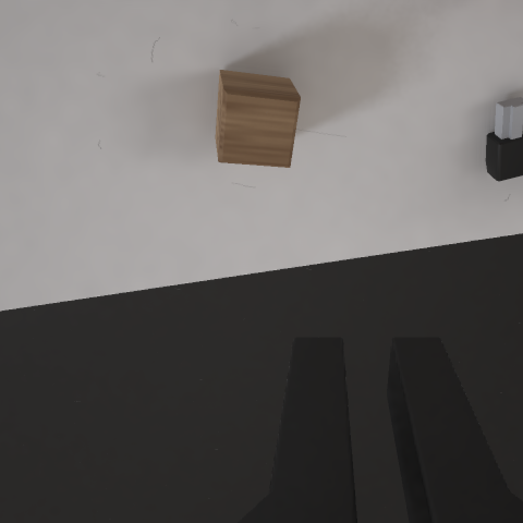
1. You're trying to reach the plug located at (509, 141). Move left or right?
It's right for the plug located at (509, 141).
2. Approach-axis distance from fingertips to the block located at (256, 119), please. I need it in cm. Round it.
10 centimeters in the pointing direction.
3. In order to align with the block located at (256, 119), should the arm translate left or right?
Hmm, left.
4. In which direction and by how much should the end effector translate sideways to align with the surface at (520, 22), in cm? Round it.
Estimate: 7 centimeters to the right.
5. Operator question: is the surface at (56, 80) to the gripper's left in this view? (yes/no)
yes
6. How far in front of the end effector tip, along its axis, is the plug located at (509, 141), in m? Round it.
Estimated 0.14 meters.
